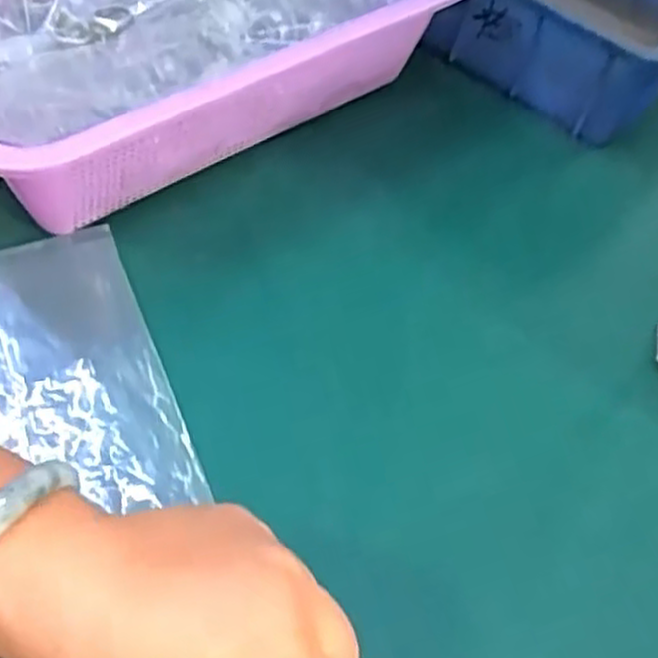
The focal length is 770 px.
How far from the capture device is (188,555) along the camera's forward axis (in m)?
0.233

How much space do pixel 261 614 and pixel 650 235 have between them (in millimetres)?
319

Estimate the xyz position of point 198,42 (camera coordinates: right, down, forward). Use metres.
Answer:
(-0.070, -0.155, 0.407)

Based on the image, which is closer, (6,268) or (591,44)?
(6,268)

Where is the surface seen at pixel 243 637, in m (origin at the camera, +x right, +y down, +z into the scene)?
(-0.024, 0.085, 0.216)

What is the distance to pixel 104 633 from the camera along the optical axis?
21.1 centimetres

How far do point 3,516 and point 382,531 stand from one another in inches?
6.18

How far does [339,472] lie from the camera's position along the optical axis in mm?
334

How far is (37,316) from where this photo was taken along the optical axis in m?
0.353

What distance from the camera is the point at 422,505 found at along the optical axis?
1.088 feet

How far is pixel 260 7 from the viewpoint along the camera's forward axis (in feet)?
1.405

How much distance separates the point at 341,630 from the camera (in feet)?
0.811

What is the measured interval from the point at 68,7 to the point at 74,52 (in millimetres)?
42

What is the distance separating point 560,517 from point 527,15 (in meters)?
0.284

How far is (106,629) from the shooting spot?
0.211 m

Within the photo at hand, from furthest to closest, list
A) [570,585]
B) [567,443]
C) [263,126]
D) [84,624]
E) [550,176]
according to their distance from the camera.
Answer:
[550,176]
[263,126]
[567,443]
[570,585]
[84,624]

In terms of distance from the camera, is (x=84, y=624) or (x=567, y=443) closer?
(x=84, y=624)

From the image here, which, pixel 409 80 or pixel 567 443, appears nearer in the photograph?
pixel 567 443

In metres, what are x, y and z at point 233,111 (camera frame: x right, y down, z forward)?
(-0.048, -0.108, 0.378)

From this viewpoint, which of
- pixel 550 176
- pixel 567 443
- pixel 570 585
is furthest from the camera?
pixel 550 176

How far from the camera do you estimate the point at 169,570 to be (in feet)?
0.742

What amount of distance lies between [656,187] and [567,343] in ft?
0.467

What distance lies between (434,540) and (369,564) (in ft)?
0.098
